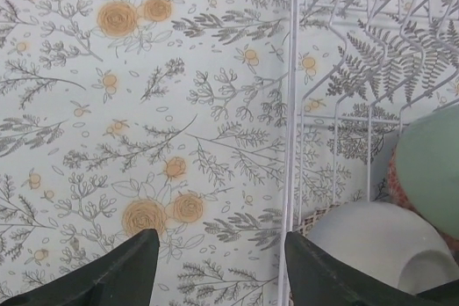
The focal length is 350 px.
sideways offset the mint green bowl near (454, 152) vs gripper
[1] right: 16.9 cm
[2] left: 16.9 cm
[1]
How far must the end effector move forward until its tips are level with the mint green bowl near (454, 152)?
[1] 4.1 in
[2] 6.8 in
[1]
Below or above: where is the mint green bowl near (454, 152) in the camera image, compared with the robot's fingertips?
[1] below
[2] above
[2]
